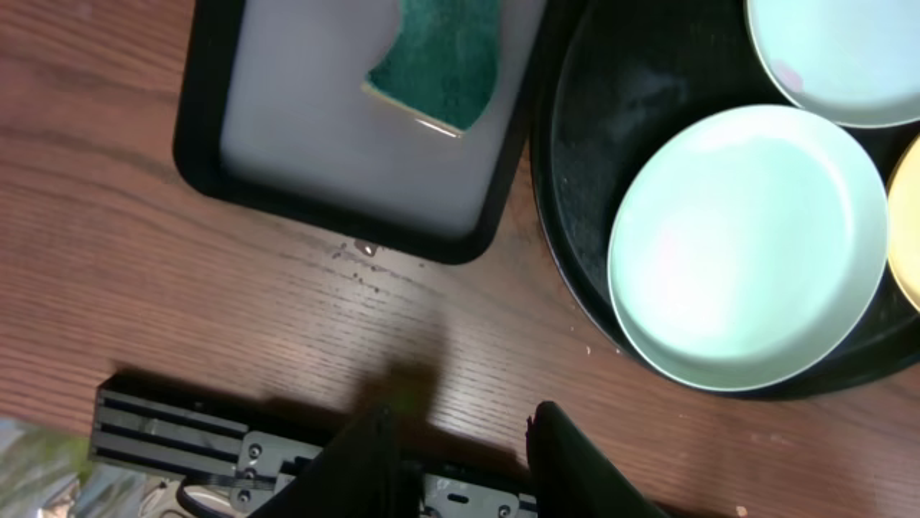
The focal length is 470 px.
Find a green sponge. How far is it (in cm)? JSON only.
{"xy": [436, 72], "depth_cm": 25.7}
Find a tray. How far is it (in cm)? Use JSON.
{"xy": [659, 66], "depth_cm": 28.7}
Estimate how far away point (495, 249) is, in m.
0.315
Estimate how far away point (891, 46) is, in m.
0.284
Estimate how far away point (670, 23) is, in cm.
28.1
